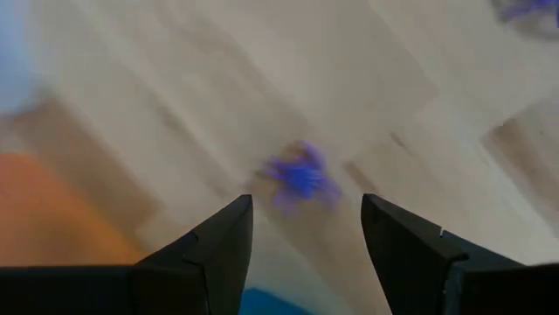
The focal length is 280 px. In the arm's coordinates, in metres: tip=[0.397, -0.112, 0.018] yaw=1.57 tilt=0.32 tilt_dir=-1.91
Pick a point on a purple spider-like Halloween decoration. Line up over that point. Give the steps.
Purple spider-like Halloween decoration: at (300, 173)
Where the gripper would land: (322, 186)
Gap right in the picture: about -0.010 m
Gap up in the picture: about 0.005 m
Picture right, in the arm's axes = (cos(yaw), sin(yaw)) = (cos(1.57), sin(1.57)) = (0.001, 1.000)
Picture up, in the arm's axes = (-sin(yaw), cos(yaw)) = (-1.000, 0.001)
Move = gap right * picture right + gap up * picture up = -0.010 * (0.001, 1.000) + 0.005 * (-1.000, 0.001) = (-0.005, -0.010) m
Goal = tip + move = (0.397, -0.112) + (-0.005, -0.010) = (0.392, -0.122) m
Distance to move = sqrt((-0.005)^2 + (-0.010)^2) = 0.011 m
Already lined up (within 0.02 m)? 0.011 < 0.02, so yes
